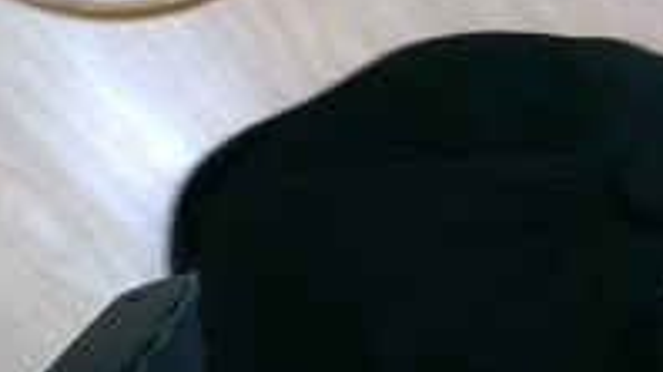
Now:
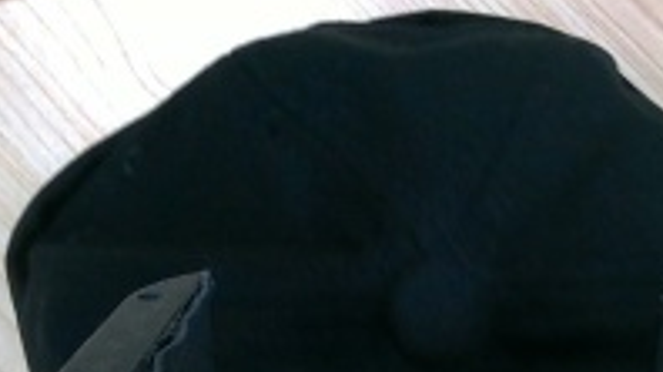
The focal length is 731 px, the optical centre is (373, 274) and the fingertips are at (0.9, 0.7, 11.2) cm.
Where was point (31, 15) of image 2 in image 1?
[165, 35]
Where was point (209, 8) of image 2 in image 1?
[320, 43]
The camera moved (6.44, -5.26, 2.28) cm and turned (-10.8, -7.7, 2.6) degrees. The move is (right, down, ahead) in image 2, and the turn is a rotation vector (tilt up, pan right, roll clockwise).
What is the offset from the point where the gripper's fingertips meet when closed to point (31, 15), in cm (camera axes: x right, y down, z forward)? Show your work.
Same point in image 1: (165, 35)
Lens distortion: small
Without the rotation = (165, 35) rotated by (10.8, 7.7, -2.6) degrees = (241, -111)
Disparity in x = 241 − 31 = 210 px
Pixels from centre = 241 − 373 = -132 px
Depth = (focal length × move right − pixels from centre × move ahead) / disparity = (731 × 6.44 − (-132) × 2.28) / 210 = (4707.64 − (-300.96)) / 210 = 5008.6 / 210 = 23.9 cm
Right of the camera = (x − centre x) × depth / focal length = (31 − 373) × 23.9 / 731 = -11.2 cm
Down from the camera = (y − centre y) × depth / focal length = (15 − 274) × 23.9 / 731 = -8.5 cm
Offset = (right, down, depth) − fingertips = (-11.2, -8.5, 23.9) − (0.9, 0.7, 11.2) = (-12.1, -9.2, 12.7) cm
Between the fingers? no
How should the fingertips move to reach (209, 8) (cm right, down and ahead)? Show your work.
Same point in image 1: (320, 43)
Lens distortion: small
Without the rotation = (320, 43) rotated by (10.8, 7.7, -2.6) degrees = (404, -119)
Disparity in x = 404 − 209 = 195 px
Pixels from centre = 404 − 373 = 31 px
Depth = (focal length × move right − pixels from centre × move ahead) / disparity = (731 × 6.44 − 31 × 2.28) / 195 = (4707.64 − 70.68) / 195 = 4636.96 / 195 = 23.8 cm
Right of the camera = (x − centre x) × depth / focal length = (209 − 373) × 23.8 / 731 = -5.3 cm
Down from the camera = (y − centre y) × depth / focal length = (8 − 274) × 23.8 / 731 = -8.7 cm
Offset = (right, down, depth) − fingertips = (-5.3, -8.7, 23.8) − (0.9, 0.7, 11.2) = (-6.2, -9.4, 12.6) cm
Between the fingers? no
